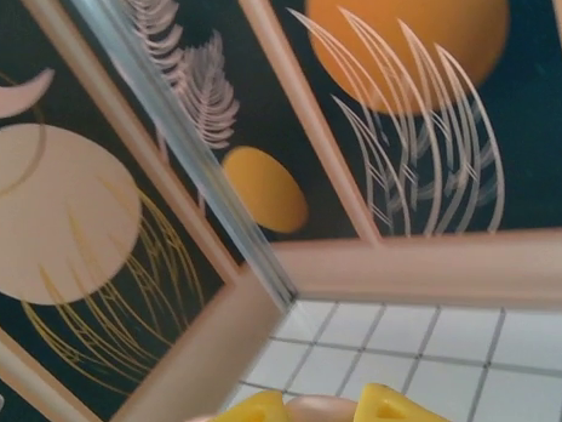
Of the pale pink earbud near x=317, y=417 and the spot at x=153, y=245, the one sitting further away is the spot at x=153, y=245.
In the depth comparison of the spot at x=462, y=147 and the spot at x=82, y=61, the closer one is the spot at x=462, y=147.
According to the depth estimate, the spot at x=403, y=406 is 7.9 cm from the camera.
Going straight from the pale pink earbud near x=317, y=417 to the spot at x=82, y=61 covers 77.3 cm.
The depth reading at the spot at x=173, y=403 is 79.8 cm.
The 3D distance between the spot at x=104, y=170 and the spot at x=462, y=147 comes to 52.3 cm.
